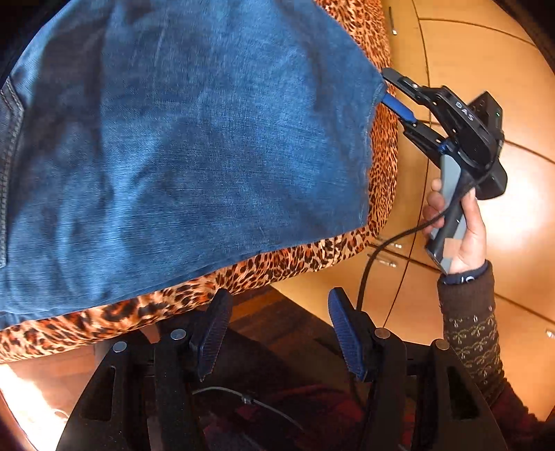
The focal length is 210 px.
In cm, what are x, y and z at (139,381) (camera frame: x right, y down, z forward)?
(-5.7, 6.0, 5.7)

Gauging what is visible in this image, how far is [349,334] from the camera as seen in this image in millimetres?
88

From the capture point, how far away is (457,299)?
17.9 cm

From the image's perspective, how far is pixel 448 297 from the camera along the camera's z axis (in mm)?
194

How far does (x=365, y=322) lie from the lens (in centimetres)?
9.0

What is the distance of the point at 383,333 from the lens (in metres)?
0.079

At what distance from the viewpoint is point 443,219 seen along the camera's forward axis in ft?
0.631

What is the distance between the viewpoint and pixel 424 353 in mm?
67

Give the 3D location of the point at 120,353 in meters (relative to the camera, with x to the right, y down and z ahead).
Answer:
(-0.066, 0.049, 0.060)

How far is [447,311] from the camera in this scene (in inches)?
7.35

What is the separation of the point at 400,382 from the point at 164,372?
82mm

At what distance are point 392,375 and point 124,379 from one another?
98 millimetres

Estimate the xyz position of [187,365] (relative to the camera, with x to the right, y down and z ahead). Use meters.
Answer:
(-0.035, 0.050, 0.065)

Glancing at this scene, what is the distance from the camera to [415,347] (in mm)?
71
